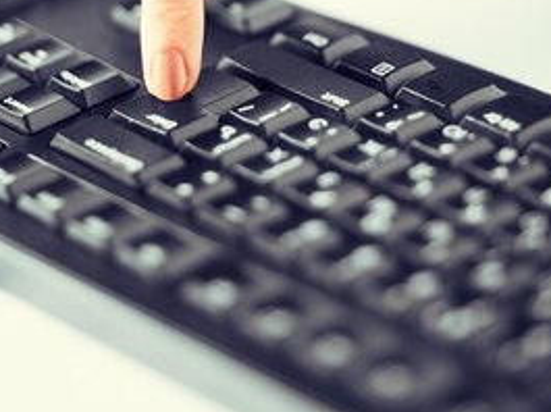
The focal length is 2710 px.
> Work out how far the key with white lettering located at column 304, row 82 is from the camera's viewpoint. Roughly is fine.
approximately 0.55 metres
